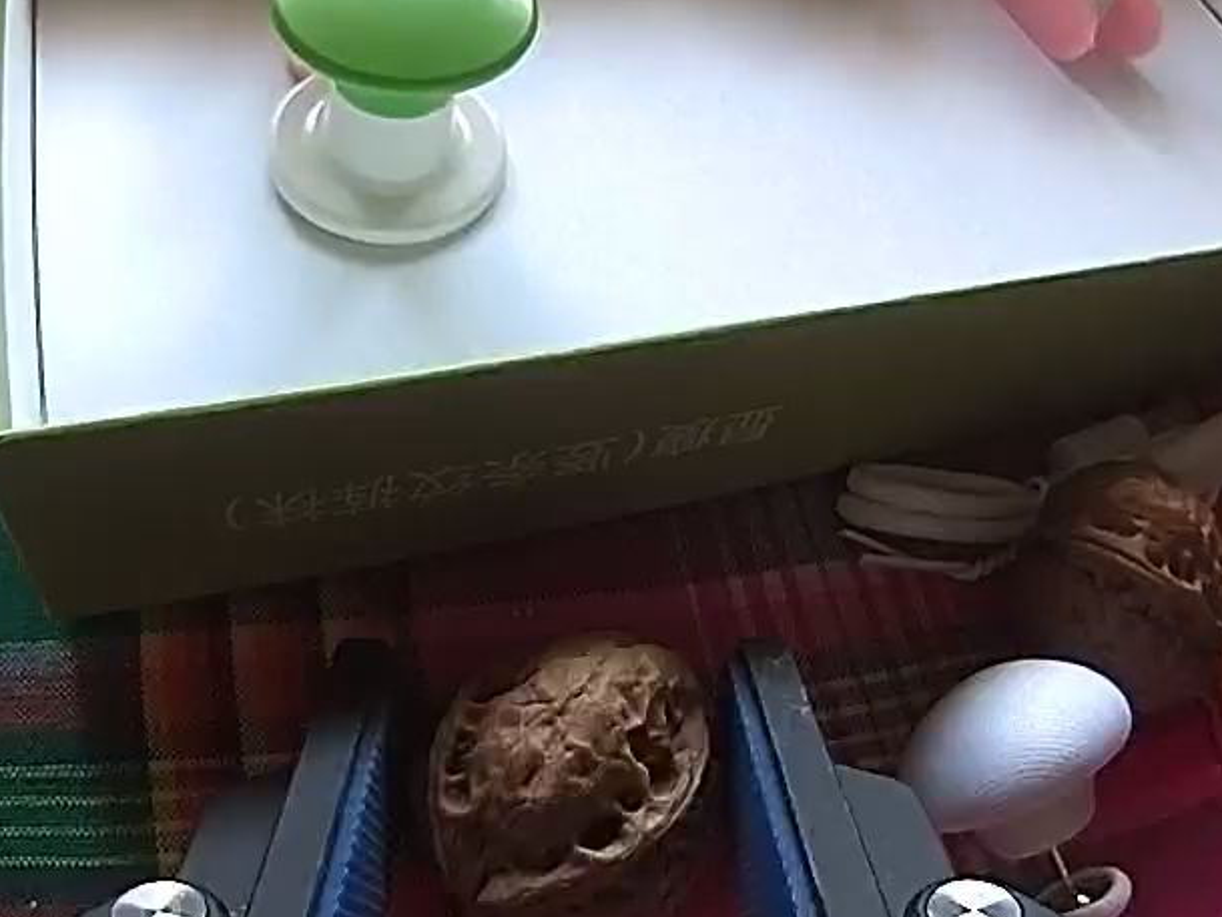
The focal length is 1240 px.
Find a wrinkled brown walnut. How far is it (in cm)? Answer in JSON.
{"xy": [562, 787], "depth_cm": 10.0}
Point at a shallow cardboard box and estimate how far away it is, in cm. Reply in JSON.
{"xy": [809, 217], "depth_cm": 17.8}
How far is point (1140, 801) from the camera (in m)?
0.130
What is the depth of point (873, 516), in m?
0.142
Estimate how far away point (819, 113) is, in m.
0.193
